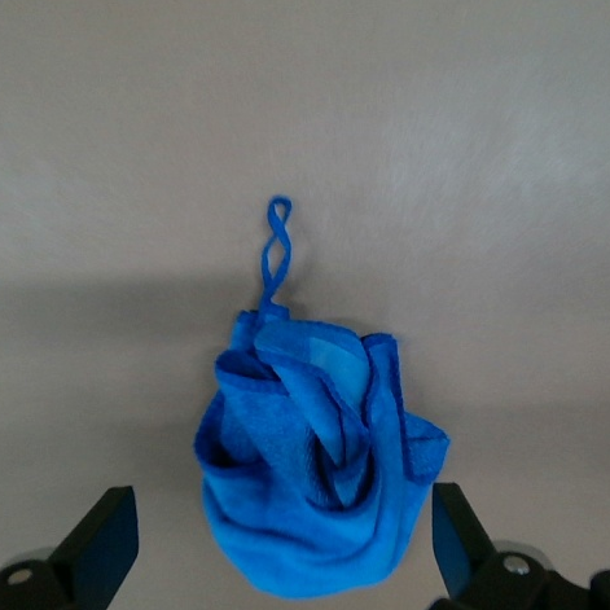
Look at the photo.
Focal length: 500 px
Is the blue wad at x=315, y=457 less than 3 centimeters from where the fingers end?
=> No
